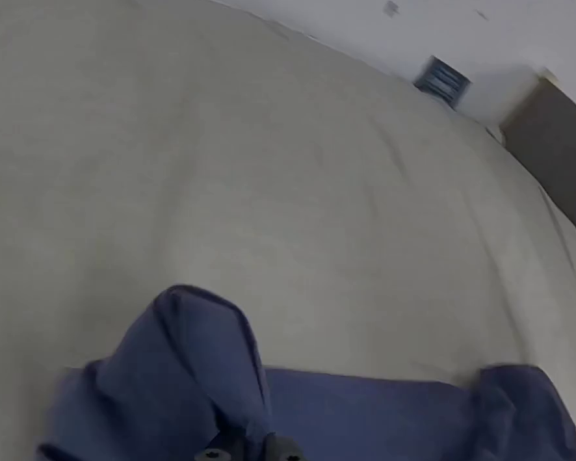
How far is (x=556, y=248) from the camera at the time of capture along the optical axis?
2.346 feet

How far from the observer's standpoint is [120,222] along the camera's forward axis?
0.870 ft

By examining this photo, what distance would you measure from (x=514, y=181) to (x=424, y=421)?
32.69 inches

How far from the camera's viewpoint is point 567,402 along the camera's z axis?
0.406m

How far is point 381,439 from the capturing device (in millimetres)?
234

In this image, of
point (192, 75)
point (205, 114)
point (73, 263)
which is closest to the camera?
point (73, 263)

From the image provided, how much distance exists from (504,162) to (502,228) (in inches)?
17.54

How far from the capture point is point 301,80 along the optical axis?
0.624m

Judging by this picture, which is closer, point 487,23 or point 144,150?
point 144,150

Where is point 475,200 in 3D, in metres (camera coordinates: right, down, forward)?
(0.347, -0.061, 0.634)

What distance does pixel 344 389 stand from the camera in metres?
0.258

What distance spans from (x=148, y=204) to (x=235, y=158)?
0.120 m

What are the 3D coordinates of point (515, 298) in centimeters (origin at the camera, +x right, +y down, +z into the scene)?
(34.7, 9.4, 49.1)

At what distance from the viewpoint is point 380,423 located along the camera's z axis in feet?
0.802

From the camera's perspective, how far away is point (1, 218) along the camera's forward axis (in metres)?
0.218

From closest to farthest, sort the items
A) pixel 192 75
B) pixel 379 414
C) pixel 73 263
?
1. pixel 73 263
2. pixel 379 414
3. pixel 192 75

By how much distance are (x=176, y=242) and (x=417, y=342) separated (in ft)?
0.796

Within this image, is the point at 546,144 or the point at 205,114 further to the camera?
the point at 546,144

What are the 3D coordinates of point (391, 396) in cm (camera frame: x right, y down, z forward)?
(8.4, 13.1, 26.8)

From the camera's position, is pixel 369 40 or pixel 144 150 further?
pixel 369 40

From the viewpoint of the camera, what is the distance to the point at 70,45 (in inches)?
15.86

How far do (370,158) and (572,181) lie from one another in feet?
2.587

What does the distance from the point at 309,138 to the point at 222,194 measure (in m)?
0.191
